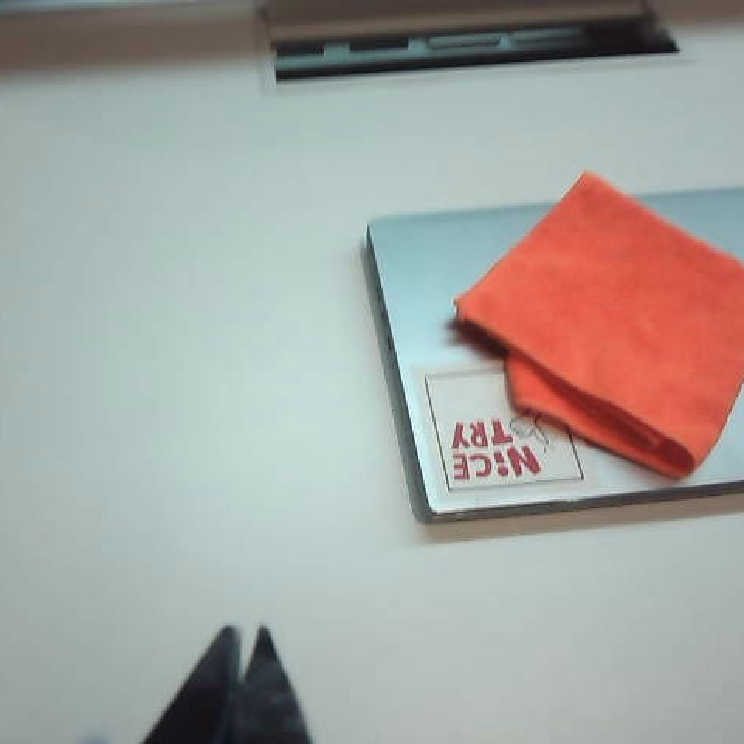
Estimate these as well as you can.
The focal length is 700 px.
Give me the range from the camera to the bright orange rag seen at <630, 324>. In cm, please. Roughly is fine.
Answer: 43
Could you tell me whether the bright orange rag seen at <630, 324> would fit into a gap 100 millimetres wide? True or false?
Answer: False.
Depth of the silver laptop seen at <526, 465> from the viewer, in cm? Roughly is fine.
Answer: 40
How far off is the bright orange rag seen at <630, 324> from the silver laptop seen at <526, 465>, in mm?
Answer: 118
